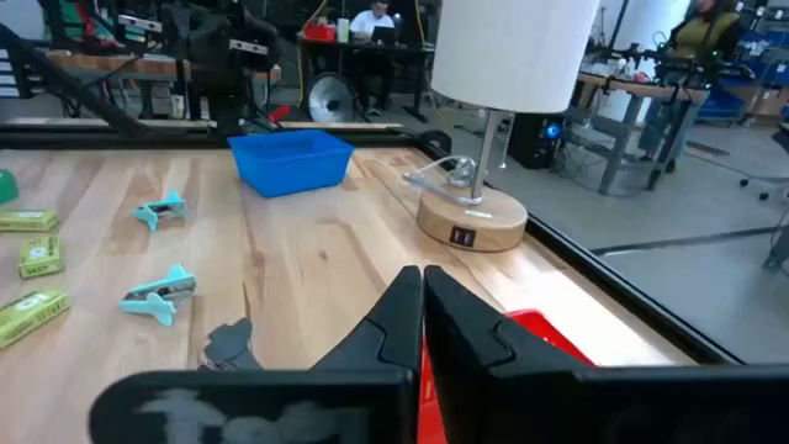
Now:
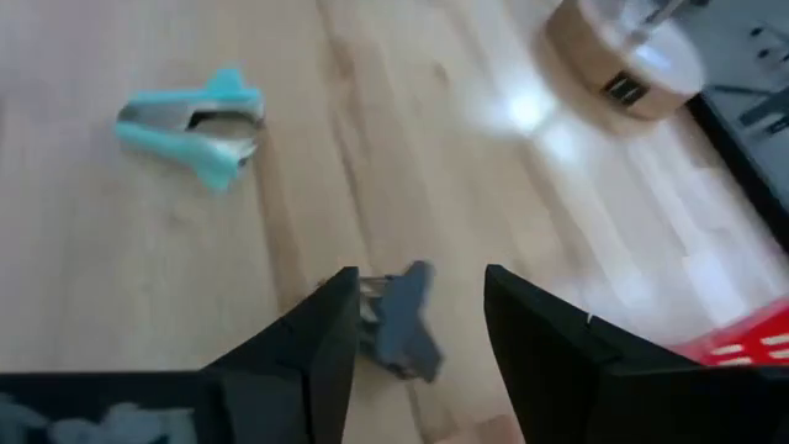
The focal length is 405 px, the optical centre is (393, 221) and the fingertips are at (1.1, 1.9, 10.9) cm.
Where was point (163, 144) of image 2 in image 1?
[139, 306]
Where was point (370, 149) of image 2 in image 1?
[264, 297]
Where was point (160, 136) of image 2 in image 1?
[138, 302]
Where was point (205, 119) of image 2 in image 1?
[166, 293]
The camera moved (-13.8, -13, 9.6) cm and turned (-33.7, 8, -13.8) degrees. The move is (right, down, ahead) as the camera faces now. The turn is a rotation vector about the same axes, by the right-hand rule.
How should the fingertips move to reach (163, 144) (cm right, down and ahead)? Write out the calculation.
In image 1: (139, 306)
Lens distortion: small
Corrected for the turn = (139, 306) rotated by (33.7, -8, 13.8) degrees = (33, -34)
Shift in y = -34 - 144 = -178 px
Pixels from centre = -34 - 221 = -255 px
Depth = (focal length × move down - pixels from centre × move ahead) / shift = (405 × (-13) - (-255) × 9.6) / (-178) = (-5265 - (-2448)) / (-178) = -2817 / (-178) = 15.8 cm
Right of the camera = (x - centre x) × depth / focal length = (163 - 393) × 15.8 / 405 = -9.0 cm
Down from the camera = (y - centre y) × depth / focal length = (144 - 221) × 15.8 / 405 = -3.0 cm
From the fingertips = (right, down, depth) - fingertips = (-9.0, -3.0, 15.8) - (1.1, 1.9, 10.9) = (-10.1, -4.9, 4.9) cm
Between the fingers? no
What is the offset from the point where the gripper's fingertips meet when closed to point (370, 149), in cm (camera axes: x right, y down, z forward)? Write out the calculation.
In image 1: (264, 297)
Lens distortion: small
Corrected for the turn = (264, 297) rotated by (33.7, -8, 13.8) degrees = (196, -1)
Shift in x = 196 - 370 = -174 px
Pixels from centre = 196 - 393 = -197 px
Depth = (focal length × move right - pixels from centre × move ahead) / shift = (405 × (-13.8) - (-197) × 9.6) / (-174) = (-5589 - (-1891.2)) / (-174) = -3697.8 / (-174) = 21.3 cm
Right of the camera = (x - centre x) × depth / focal length = (370 - 393) × 21.3 / 405 = -1.2 cm
Down from the camera = (y - centre y) × depth / focal length = (149 - 221) × 21.3 / 405 = -3.8 cm
From the fingertips = (right, down, depth) - fingertips = (-1.2, -3.8, 21.3) - (1.1, 1.9, 10.9) = (-2.3, -5.7, 10.4) cm
Between the fingers? no
